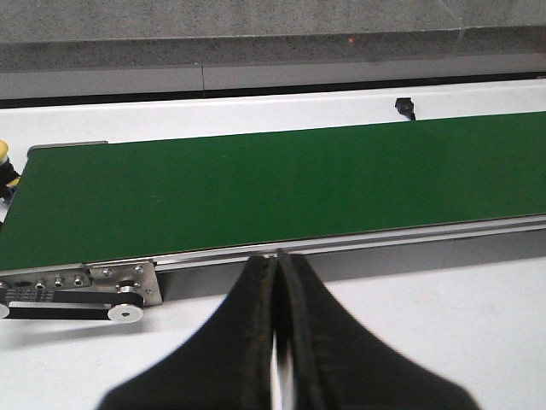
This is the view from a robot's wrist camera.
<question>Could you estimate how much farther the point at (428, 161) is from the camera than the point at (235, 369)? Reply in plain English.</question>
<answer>My estimate is 14.5 inches.</answer>
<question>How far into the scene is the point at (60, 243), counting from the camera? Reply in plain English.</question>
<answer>About 13.7 inches.</answer>
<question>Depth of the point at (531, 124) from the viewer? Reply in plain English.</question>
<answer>It's 18.8 inches away.</answer>
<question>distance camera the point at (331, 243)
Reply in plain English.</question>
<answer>14.3 inches or so.</answer>
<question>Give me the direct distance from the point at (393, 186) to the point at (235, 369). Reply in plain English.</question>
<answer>Around 14.3 inches, point to point.</answer>
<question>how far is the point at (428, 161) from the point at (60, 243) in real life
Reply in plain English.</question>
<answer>roughly 13.9 inches</answer>
